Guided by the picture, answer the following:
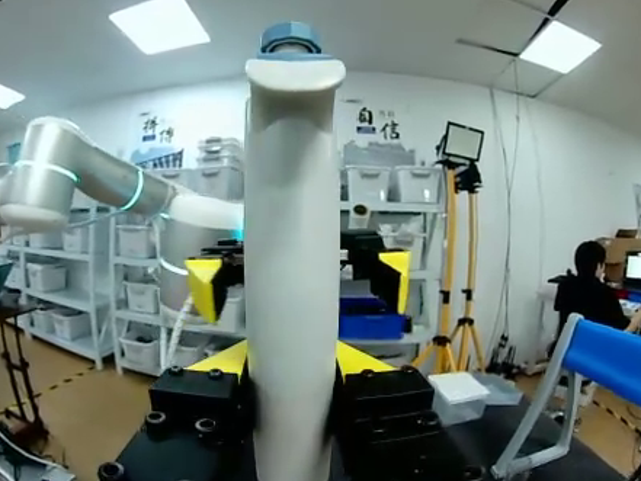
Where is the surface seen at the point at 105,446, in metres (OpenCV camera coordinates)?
(-1.102, 1.121, 1.042)

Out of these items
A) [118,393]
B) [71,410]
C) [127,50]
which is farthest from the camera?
[127,50]

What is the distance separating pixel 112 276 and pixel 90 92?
2087mm

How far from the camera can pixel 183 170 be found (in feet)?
6.324

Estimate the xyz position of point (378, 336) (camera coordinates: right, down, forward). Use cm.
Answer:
(36.0, 58.1, 178.4)

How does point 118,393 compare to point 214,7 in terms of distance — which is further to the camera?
point 118,393

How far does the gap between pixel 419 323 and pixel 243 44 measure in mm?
2579

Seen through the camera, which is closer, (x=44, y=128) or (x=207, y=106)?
(x=44, y=128)

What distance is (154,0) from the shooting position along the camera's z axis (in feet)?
4.180

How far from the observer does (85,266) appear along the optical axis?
2416mm

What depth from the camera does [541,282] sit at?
2336mm

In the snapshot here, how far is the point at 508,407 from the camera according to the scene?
524mm

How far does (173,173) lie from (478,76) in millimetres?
2717

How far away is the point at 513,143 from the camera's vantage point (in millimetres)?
2368

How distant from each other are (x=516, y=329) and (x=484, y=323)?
0.400 m

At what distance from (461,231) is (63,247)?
11.502 feet

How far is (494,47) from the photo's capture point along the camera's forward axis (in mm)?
1761

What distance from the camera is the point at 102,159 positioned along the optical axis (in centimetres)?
45.0

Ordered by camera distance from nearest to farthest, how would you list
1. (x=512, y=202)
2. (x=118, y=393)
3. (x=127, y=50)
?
(x=118, y=393)
(x=127, y=50)
(x=512, y=202)

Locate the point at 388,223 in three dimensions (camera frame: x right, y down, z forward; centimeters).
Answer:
(47.3, -11.9, 208.6)

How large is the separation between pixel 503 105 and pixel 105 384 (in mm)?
4178

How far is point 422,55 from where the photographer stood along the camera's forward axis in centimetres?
207.1

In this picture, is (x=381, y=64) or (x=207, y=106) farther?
(x=207, y=106)
